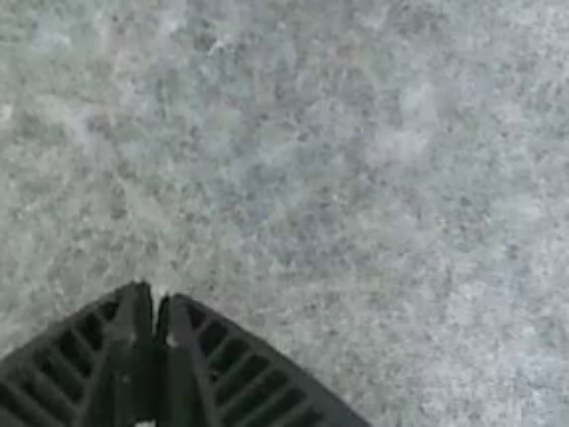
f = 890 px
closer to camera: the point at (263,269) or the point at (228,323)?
the point at (228,323)

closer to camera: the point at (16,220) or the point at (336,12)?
the point at (16,220)

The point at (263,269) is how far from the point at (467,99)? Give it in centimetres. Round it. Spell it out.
five centimetres

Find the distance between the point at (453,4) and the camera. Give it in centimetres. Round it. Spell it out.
sixteen centimetres

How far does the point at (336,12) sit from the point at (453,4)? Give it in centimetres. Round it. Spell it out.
two centimetres

